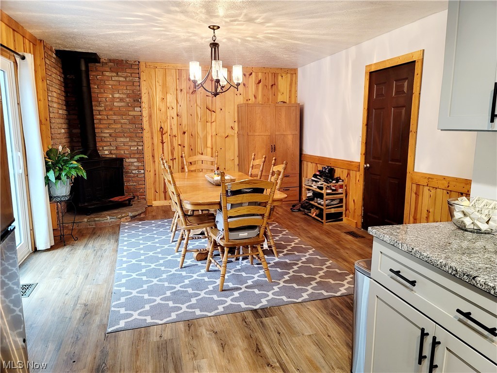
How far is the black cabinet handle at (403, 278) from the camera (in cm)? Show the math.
Edge pixels: (390, 268), (415, 285)
Real size ≈ 12.6 cm
Size in the image = √((415 − 390)² + (285 − 268)²) = 30 px
Focal length ≈ 360 px
Depth = focal length × real size / size in the image = 360 × 12.6 / 30 = 151.2 cm
